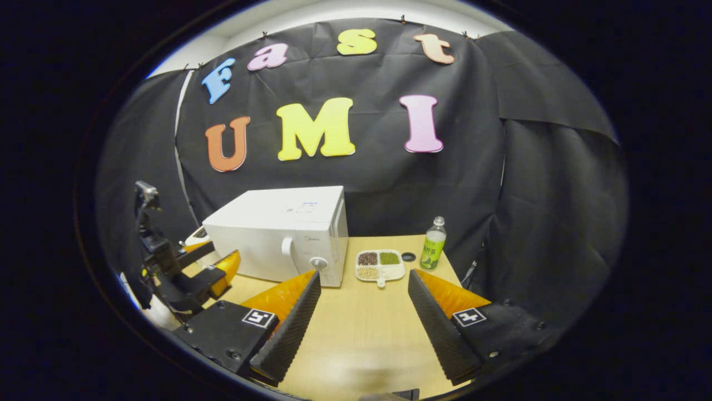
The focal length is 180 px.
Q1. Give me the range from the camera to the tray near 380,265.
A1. 57.0 cm, roughly.

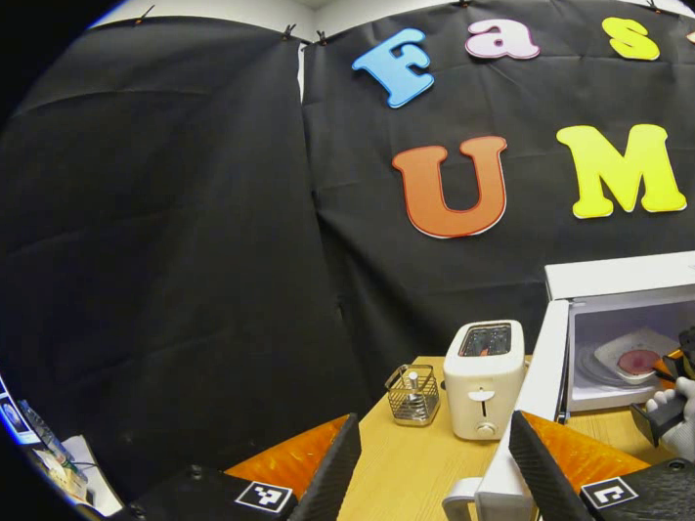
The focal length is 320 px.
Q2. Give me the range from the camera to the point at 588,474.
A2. 5.4 cm, roughly.

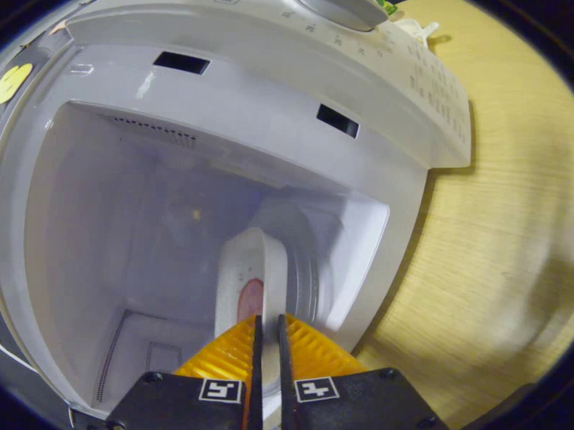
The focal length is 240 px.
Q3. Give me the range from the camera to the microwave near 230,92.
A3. 8.4 cm, roughly.

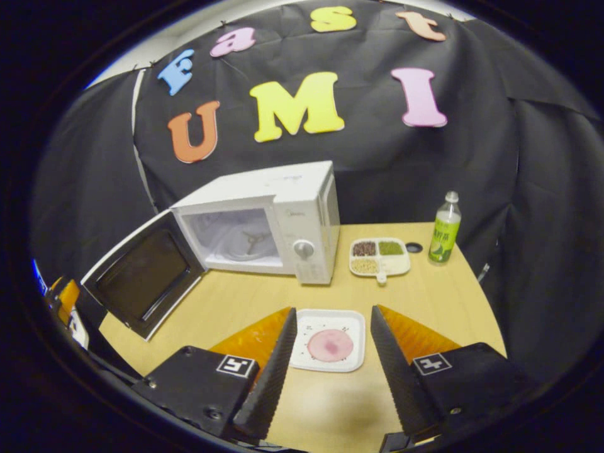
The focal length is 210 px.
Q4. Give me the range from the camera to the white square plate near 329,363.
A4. 27.4 cm, roughly.

